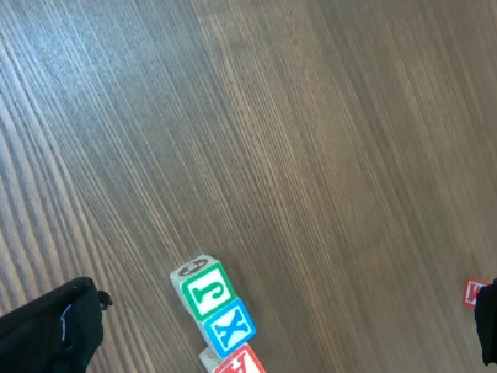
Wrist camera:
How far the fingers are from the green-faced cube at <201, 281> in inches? 7 inches.
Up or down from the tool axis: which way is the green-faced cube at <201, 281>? Down.
